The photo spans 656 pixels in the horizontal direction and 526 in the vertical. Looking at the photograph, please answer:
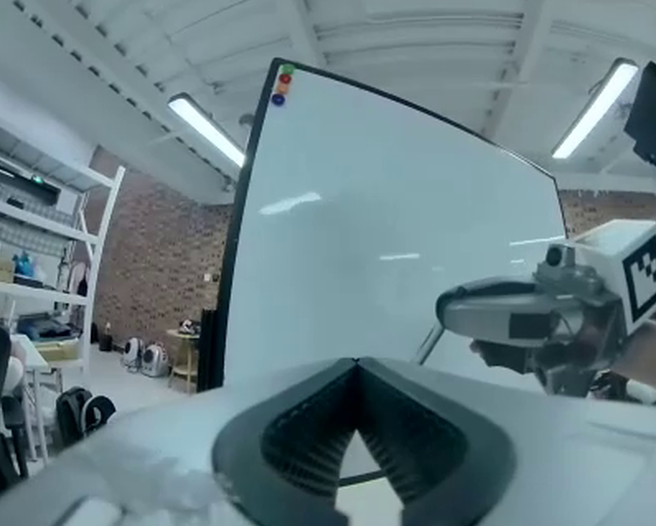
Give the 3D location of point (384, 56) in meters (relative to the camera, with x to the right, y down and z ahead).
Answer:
(0.391, -1.464, 1.389)

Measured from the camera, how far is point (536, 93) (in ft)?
4.55

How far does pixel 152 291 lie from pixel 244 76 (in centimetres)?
330.6

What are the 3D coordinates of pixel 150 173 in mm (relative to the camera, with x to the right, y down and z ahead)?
(-2159, -1007, 2561)

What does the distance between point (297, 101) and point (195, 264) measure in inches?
136.01

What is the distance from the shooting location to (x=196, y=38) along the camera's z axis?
124.7cm

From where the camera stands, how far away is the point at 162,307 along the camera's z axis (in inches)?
132.86

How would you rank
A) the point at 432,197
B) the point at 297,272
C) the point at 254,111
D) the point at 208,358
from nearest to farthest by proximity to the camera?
the point at 208,358
the point at 297,272
the point at 432,197
the point at 254,111

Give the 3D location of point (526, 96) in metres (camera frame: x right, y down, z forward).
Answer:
(1.688, -1.376, 1.452)

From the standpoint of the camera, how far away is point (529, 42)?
2.906ft

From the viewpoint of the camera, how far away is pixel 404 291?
48.4 cm

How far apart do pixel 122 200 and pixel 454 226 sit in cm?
525.5

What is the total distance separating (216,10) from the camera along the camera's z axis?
1.05 meters

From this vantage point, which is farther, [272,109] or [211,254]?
[211,254]

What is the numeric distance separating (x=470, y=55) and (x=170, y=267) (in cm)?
430.1

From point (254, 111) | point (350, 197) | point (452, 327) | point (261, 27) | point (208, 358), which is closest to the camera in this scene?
point (452, 327)

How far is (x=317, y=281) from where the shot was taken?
432mm

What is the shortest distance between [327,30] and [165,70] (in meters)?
1.38

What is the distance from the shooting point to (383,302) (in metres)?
0.47

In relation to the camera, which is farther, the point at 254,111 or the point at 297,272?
the point at 254,111

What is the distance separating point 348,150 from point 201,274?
339.6 cm

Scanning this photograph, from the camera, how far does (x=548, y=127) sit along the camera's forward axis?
1733 millimetres

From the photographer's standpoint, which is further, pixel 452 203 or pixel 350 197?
pixel 452 203
